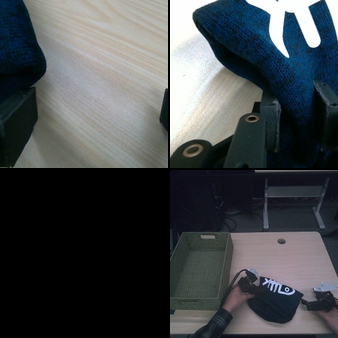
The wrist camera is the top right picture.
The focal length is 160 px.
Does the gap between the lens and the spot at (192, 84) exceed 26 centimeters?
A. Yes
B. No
B

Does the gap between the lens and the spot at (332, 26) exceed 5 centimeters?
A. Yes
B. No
A

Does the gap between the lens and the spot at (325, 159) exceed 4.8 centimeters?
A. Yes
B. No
A

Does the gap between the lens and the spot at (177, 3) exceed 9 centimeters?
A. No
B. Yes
B

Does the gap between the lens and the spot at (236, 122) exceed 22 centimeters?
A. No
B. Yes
A

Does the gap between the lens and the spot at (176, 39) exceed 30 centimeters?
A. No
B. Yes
A

